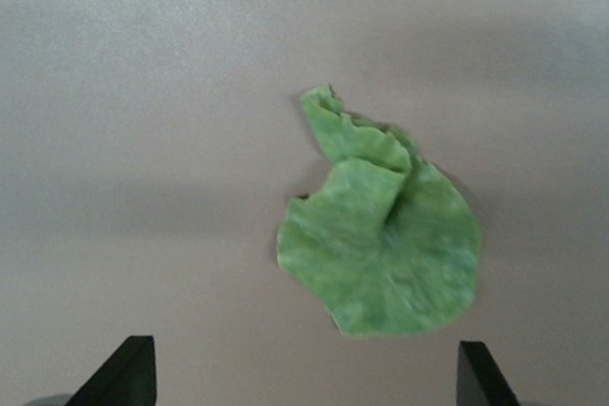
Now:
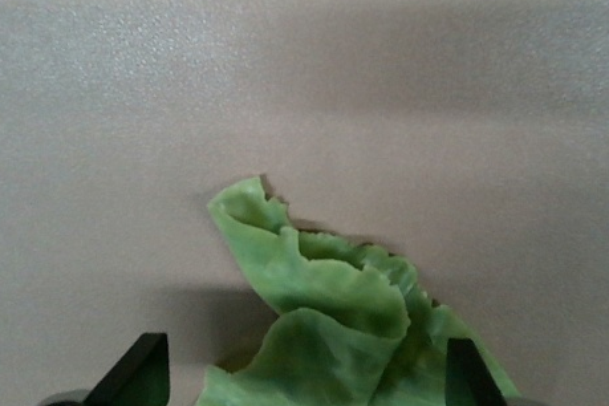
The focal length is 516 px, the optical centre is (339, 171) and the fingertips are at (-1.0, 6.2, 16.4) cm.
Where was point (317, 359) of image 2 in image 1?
[358, 189]
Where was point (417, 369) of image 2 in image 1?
[413, 201]
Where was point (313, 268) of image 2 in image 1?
[359, 133]
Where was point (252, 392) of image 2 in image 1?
[317, 213]
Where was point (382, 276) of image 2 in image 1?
[397, 141]
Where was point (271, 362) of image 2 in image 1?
[330, 192]
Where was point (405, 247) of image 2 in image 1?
[409, 129]
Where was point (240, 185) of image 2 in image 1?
[317, 89]
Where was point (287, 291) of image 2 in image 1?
[341, 151]
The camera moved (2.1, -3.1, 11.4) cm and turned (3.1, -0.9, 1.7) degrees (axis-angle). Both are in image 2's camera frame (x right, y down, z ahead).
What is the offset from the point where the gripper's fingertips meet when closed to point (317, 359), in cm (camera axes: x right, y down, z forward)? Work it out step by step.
Match in image 1: (358, 189)
Lens distortion: small
With the camera's turn undone = (358, 189) rotated by (-3.1, 0.9, -1.7) degrees = (367, 216)
Parallax in y = 216 - 359 = -143 px
Pixels from centre = 216 - 171 = 45 px
Depth = (focal length * move down - pixels from centre * move ahead) / parallax = (516 * (-3.1) - 45 * 11.4) / (-143) = (-1599.6 - 513) / (-143) = -2112.6 / (-143) = 14.8 cm
Right of the camera = (x - centre x) * depth / focal length = (317 - 339) * 14.8 / 516 = -0.6 cm
Down from the camera = (y - centre y) * depth / focal length = (359 - 171) * 14.8 / 516 = 5.4 cm
From the fingertips = (right, down, depth) - fingertips = (-0.6, 5.4, 14.8) - (-1.0, 6.2, 16.4) = (0.4, -0.8, -1.6) cm
Between the fingers? yes
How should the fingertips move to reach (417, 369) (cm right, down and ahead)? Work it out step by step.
Match in image 1: (413, 201)
Lens distortion: small
With the camera's turn undone = (413, 201) rotated by (-3.1, 0.9, -1.7) degrees = (423, 227)
Parallax in y = 227 - 369 = -142 px
Pixels from centre = 227 - 171 = 56 px
Depth = (focal length * move down - pixels from centre * move ahead) / parallax = (516 * (-3.1) - 56 * 11.4) / (-142) = (-1599.6 - 638.4) / (-142) = -2238 / (-142) = 15.8 cm
Right of the camera = (x - centre x) * depth / focal length = (417 - 339) * 15.8 / 516 = 2.4 cm
Down from the camera = (y - centre y) * depth / focal length = (369 - 171) * 15.8 / 516 = 6.1 cm
From the fingertips = (right, down, depth) - fingertips = (2.4, 6.1, 15.8) - (-1.0, 6.2, 16.4) = (3.4, -0.1, -0.6) cm
Between the fingers? maybe
